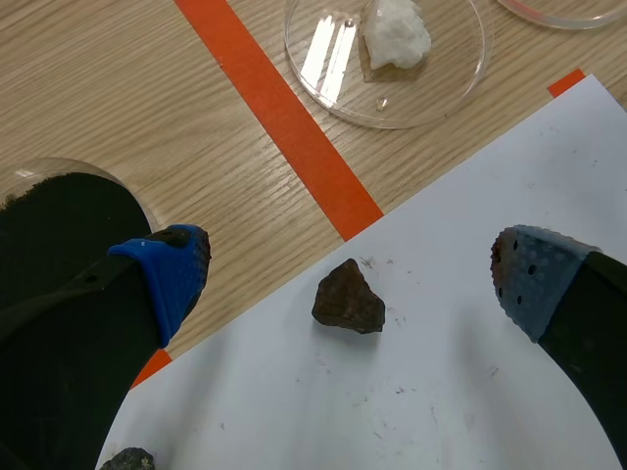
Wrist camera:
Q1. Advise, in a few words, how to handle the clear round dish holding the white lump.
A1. Keep it level and grip gently

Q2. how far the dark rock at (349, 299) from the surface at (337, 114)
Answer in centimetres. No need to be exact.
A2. About 8 cm, straight-line.

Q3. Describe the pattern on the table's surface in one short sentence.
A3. The table has a light wood-grain pattern of fine streaks.

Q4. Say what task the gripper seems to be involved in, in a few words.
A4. Picking up or sorting rock samples

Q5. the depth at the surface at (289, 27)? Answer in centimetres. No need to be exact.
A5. The surface at (289, 27) sits about 17 cm away.

